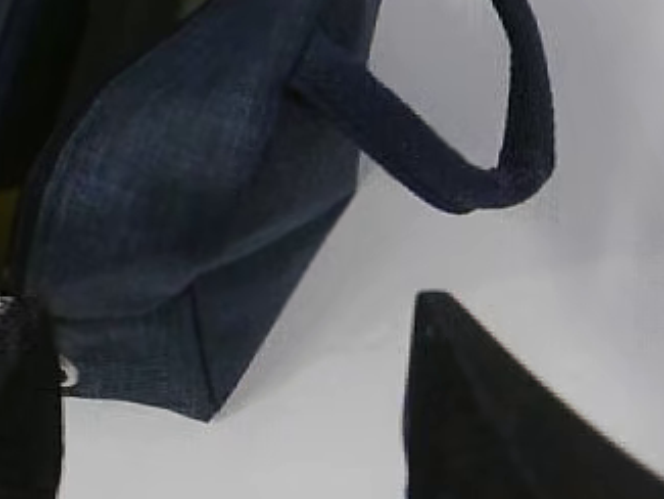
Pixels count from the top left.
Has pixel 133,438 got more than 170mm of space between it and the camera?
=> Yes.
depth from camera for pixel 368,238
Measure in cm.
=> 39.3cm.
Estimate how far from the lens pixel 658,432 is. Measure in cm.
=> 36.9cm.
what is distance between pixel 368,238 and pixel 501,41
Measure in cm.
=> 10.4cm.
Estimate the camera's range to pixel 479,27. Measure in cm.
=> 42.5cm.
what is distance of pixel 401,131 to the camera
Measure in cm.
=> 24.6cm.
